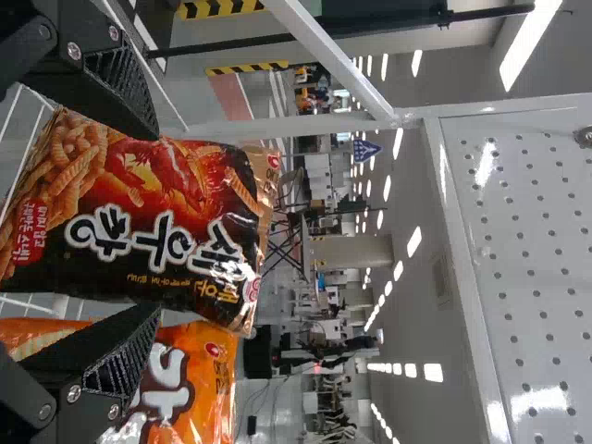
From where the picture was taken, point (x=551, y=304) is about eleven inches away.
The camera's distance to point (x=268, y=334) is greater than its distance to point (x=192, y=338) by one hundred forty-seven inches.
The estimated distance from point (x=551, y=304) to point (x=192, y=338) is eleven inches.
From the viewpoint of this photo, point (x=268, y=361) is one hundred fifty-two inches away.
